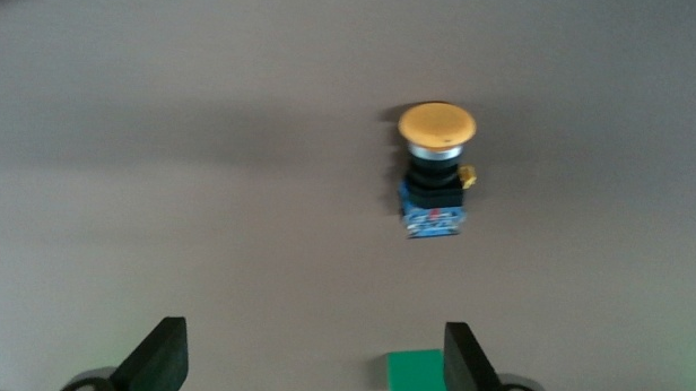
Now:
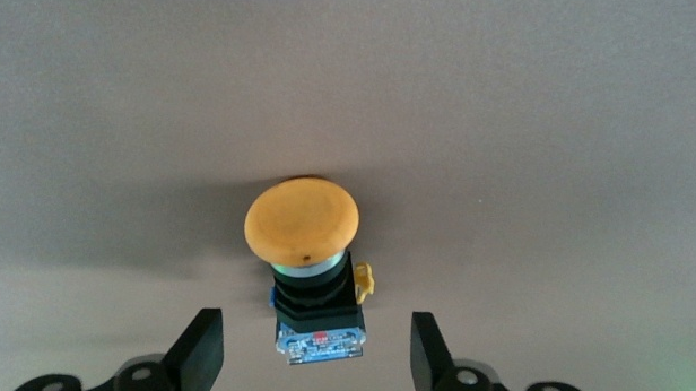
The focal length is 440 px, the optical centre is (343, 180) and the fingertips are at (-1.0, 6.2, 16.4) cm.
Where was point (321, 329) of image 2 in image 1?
[437, 206]
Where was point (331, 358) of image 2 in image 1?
[437, 235]
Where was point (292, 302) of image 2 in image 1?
[421, 183]
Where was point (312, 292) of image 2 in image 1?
[437, 174]
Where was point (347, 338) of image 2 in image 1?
[451, 216]
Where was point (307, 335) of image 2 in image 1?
[427, 211]
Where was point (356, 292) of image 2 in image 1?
[462, 181]
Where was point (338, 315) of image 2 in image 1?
[450, 195]
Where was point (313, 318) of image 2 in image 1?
[434, 196]
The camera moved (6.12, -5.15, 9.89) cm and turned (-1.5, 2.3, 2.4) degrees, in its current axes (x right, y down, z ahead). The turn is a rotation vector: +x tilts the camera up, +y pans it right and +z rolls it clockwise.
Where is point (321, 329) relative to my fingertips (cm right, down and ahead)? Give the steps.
In image 1: (437, 206)
Lens distortion: small
Without the rotation = (437, 206) rotated by (1.5, -2.3, -2.4) degrees = (419, 191)
Shift in y = 191 - 329 = -138 px
Pixels from centre = 191 - 180 = 11 px
Depth = (focal length · move down - pixels from centre · move ahead) / shift = (440 · (-5.15) - 11 · 9.89) / (-138) = (-2266 - 108.79) / (-138) = -2374.79 / (-138) = 17.2 cm
Right of the camera = (x - centre x) · depth / focal length = (321 - 343) · 17.2 / 440 = -0.9 cm
Down from the camera = (y - centre y) · depth / focal length = (329 - 180) · 17.2 / 440 = 5.8 cm
From the fingertips = (right, down, depth) - fingertips = (-0.9, 5.8, 17.2) - (-1.0, 6.2, 16.4) = (0.1, -0.4, 0.8) cm
If I closed now, would that point be between the fingertips? maybe
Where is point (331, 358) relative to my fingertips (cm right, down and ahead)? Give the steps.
In image 1: (437, 235)
Lens distortion: small
Without the rotation = (437, 235) rotated by (1.5, -2.3, -2.4) degrees = (420, 219)
Shift in y = 219 - 358 = -139 px
Pixels from centre = 219 - 180 = 39 px
Depth = (focal length · move down - pixels from centre · move ahead) / shift = (440 · (-5.15) - 39 · 9.89) / (-139) = (-2266 - 385.71) / (-139) = -2651.71 / (-139) = 19.1 cm
Right of the camera = (x - centre x) · depth / focal length = (331 - 343) · 19.1 / 440 = -0.5 cm
Down from the camera = (y - centre y) · depth / focal length = (358 - 180) · 19.1 / 440 = 7.7 cm
From the fingertips = (right, down, depth) - fingertips = (-0.5, 7.7, 19.1) - (-1.0, 6.2, 16.4) = (0.5, 1.5, 2.7) cm
If I closed now, would that point be between the fingertips? no
